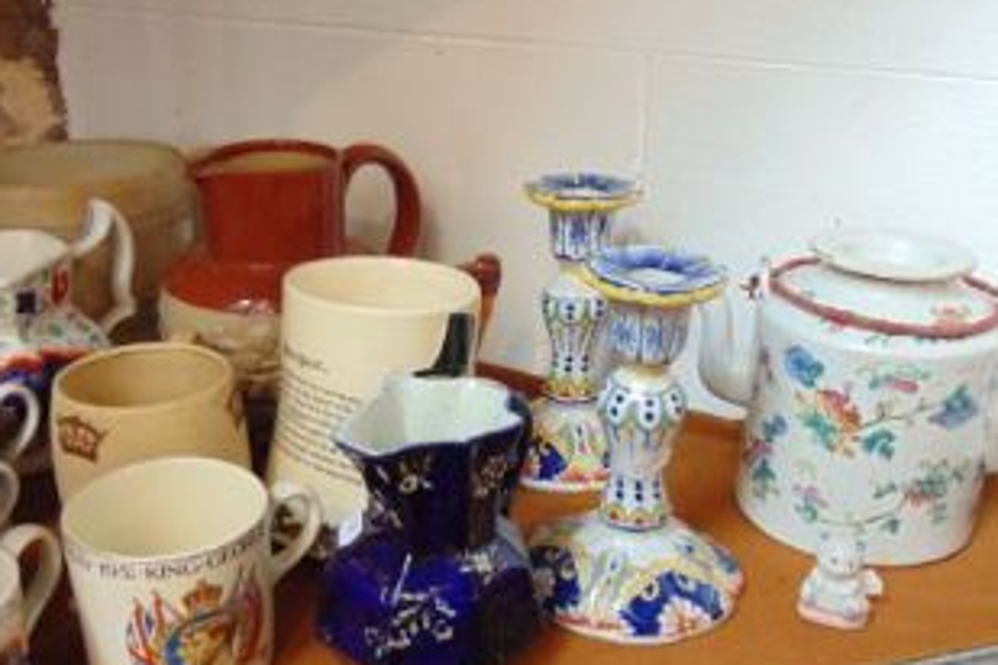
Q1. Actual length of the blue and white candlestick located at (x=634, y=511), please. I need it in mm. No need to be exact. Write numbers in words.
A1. One hundred eighty millimetres.

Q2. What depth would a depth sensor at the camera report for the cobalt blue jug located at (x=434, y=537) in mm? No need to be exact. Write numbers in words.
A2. Eight hundred eleven millimetres.

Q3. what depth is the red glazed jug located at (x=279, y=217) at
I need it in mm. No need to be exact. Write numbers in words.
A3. Nine hundred eighty-one millimetres.

